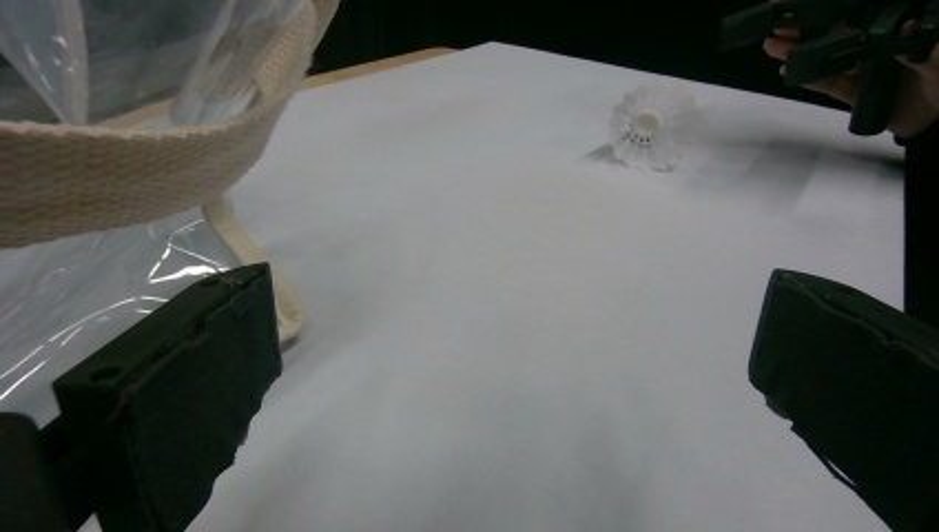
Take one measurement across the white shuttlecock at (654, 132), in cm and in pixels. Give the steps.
Actual size ≈ 6.3 cm
Edges: (654, 85), (654, 169)
Size in pixels = 169 - 85 = 84 px
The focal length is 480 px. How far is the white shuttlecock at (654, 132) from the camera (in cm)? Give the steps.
Depth = focal length * actual size / size in pixels = 480 * 6.3 / 84 = 36.0 cm
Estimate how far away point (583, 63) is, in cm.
62.1
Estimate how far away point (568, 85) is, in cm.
53.4
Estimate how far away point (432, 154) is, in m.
0.368
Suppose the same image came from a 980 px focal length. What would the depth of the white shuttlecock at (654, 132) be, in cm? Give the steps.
Depth = focal length * actual size / size in pixels = 980 * 6.3 / 84 = 73.5 cm
